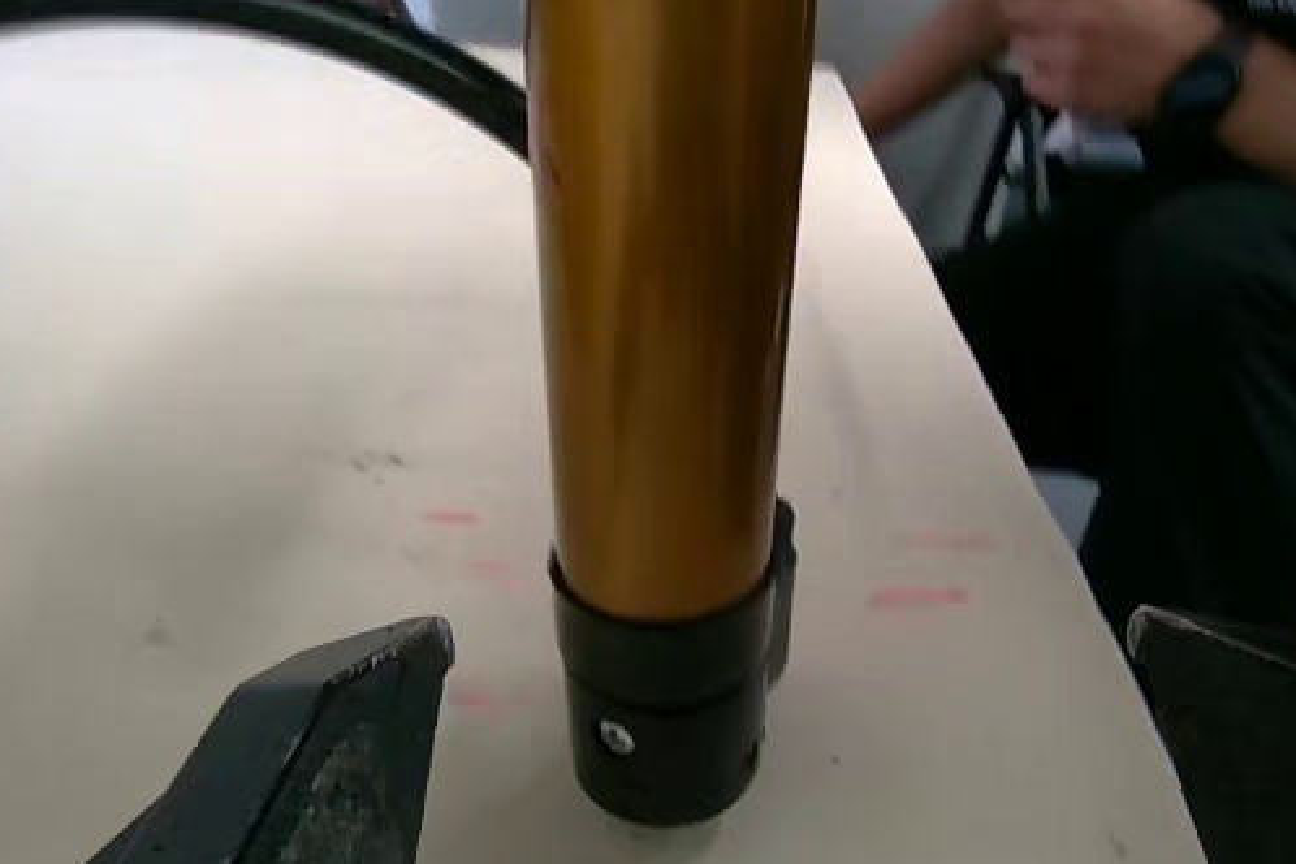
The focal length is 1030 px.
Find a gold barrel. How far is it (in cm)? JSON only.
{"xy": [672, 19], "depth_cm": 8.6}
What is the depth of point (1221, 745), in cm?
8.7
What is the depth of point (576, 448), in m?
0.11
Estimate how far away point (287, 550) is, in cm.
20.3
